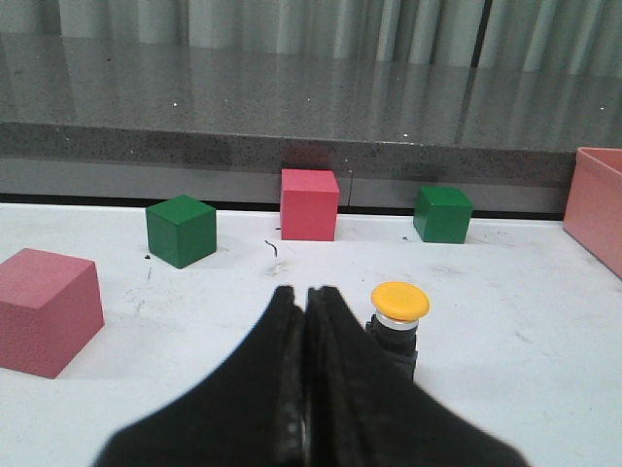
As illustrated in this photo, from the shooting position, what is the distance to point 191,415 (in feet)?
0.210

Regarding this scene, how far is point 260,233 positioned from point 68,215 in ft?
0.708

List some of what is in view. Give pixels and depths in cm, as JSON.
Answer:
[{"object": "button", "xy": [397, 322], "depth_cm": 30.6}]

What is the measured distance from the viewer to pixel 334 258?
1.633 ft

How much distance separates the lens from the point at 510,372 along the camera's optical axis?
1.198ft

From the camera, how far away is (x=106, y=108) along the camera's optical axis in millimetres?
585

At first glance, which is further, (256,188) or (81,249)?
(256,188)

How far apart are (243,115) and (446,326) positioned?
363 millimetres

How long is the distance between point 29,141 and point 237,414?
0.561 m

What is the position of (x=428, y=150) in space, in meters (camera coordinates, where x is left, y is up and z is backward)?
(-0.137, 0.073, -0.563)

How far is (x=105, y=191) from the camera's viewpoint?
565 millimetres

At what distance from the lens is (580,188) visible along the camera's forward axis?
559 mm

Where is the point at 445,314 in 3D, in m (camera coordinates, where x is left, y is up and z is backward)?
(-0.119, -0.092, -0.426)

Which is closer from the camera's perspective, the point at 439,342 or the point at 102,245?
the point at 439,342

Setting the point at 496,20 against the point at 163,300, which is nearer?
the point at 163,300

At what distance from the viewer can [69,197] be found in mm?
565

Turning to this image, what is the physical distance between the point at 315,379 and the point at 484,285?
415 mm

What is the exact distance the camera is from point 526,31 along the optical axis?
3.785ft
